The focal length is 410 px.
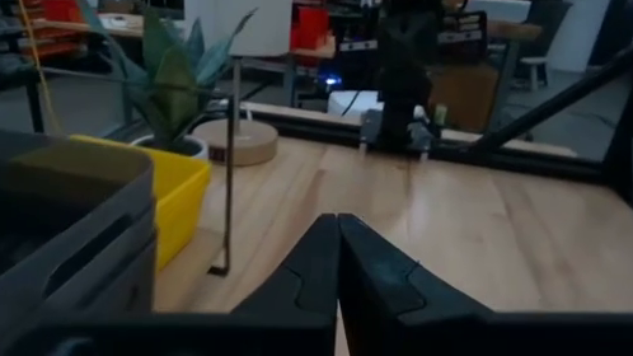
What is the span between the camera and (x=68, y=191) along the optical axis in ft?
0.90

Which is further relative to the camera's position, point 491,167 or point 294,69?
point 294,69

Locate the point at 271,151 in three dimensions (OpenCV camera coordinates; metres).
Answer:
(-0.078, -0.045, 0.700)

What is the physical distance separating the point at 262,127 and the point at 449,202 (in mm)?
348

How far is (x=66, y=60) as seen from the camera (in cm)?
450.8

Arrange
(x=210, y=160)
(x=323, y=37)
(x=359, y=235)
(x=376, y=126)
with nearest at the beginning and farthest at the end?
(x=359, y=235)
(x=210, y=160)
(x=376, y=126)
(x=323, y=37)

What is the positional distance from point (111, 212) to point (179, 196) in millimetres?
114

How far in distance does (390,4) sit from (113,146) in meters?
0.39

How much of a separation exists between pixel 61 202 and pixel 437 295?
0.958 ft

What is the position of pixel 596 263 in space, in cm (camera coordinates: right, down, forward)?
(32.6, 10.0, 48.8)

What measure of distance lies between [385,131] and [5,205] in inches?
23.32

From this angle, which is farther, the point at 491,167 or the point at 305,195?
the point at 491,167

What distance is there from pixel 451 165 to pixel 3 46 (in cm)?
559.2

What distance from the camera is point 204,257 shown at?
1.102 feet

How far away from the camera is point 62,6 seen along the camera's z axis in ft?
11.17

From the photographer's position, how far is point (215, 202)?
0.49 m

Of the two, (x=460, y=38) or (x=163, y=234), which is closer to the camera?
(x=163, y=234)

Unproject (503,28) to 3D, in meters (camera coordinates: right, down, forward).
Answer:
(0.971, -0.776, 2.131)

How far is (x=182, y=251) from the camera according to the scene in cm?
33.7

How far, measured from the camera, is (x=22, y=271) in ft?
0.49

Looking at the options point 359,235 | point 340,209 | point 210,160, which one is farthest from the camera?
point 210,160

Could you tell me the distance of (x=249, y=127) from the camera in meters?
0.74

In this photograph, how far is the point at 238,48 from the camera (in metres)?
0.60
